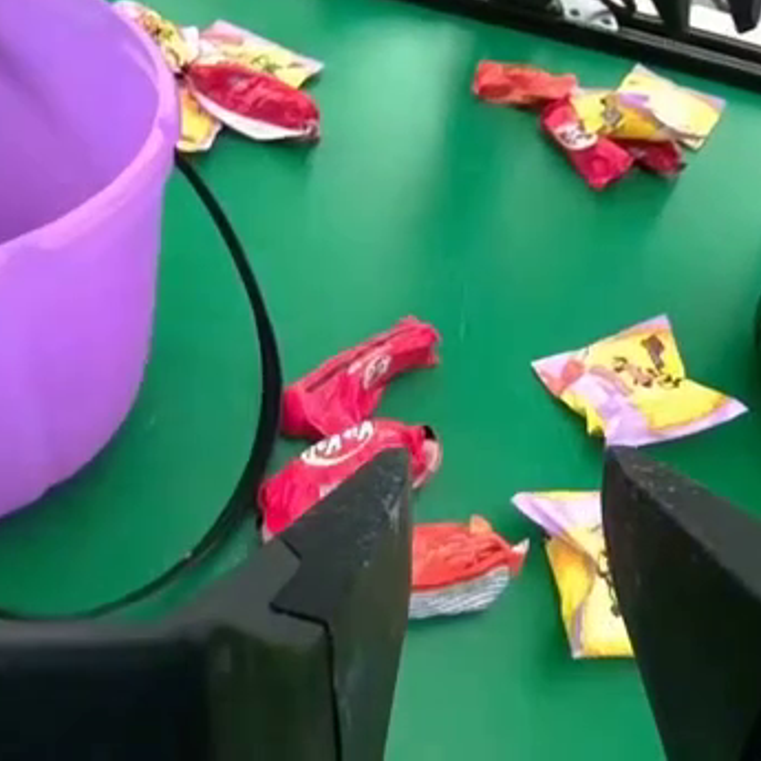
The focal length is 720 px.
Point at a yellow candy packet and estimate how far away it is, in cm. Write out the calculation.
Location: (563, 510)
Opposite edges: (555, 492), (590, 656)
Apparent size = √((590 - 555)² + (656 - 492)²) = 168 px
Physical size ≈ 6.5 cm
Distance = focal length × physical size / apparent size = 720 × 6.5 / 168 = 27.9 cm
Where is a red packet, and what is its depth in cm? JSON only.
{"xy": [598, 155], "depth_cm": 47.7}
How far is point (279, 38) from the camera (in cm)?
50.8
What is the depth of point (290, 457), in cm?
28.7
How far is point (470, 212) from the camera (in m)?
0.428
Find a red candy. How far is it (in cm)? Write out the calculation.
Location: (334, 398)
Opposite edges: (341, 353), (376, 407)
Apparent size = √((376 - 341)² + (407 - 353)²) = 64 px
Physical size ≈ 2.7 cm
Distance = focal length × physical size / apparent size = 720 × 2.7 / 64 = 30.4 cm
